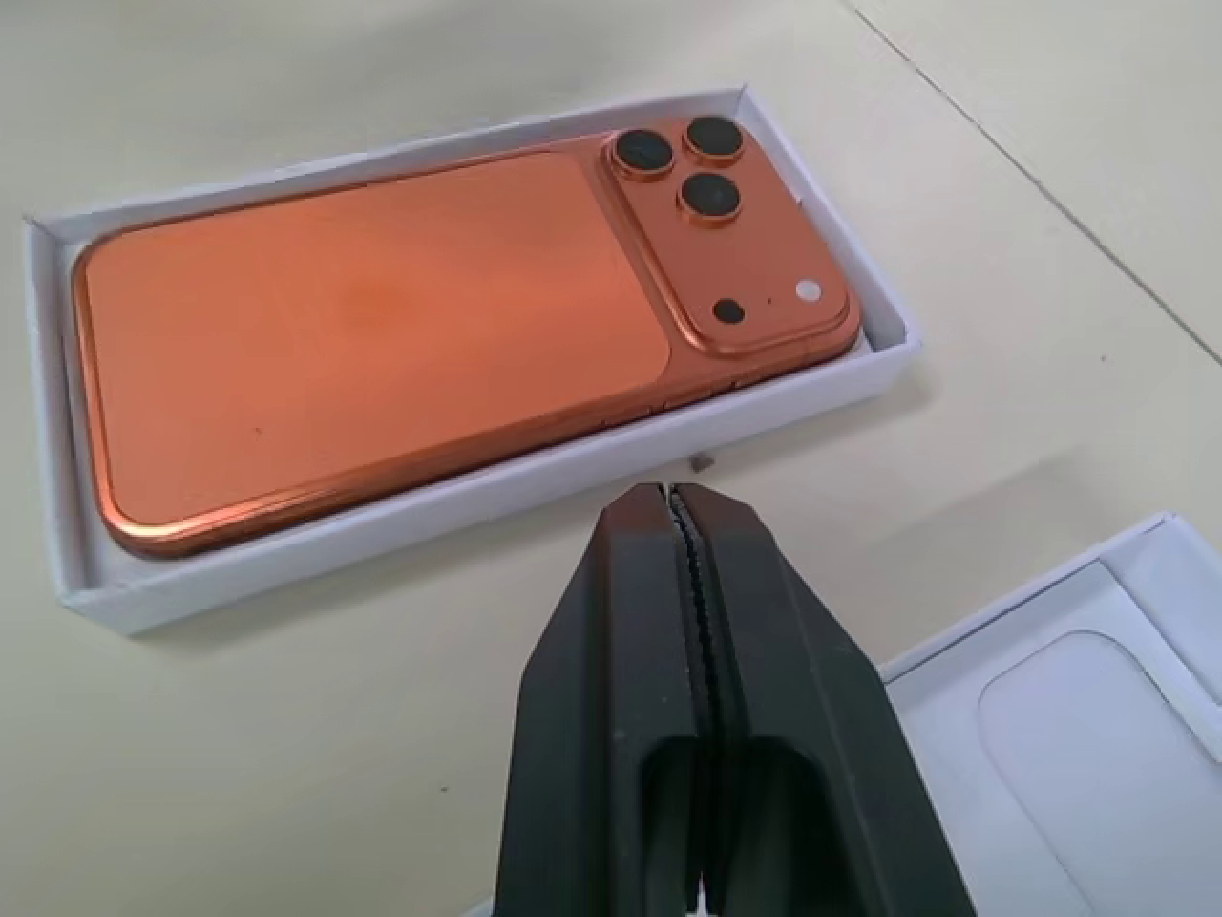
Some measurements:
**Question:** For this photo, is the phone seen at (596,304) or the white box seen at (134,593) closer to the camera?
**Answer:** the white box

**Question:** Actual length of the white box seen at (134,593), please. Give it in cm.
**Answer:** 19.5 centimeters

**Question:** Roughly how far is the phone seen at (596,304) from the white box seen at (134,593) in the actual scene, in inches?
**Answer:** 4.3 inches

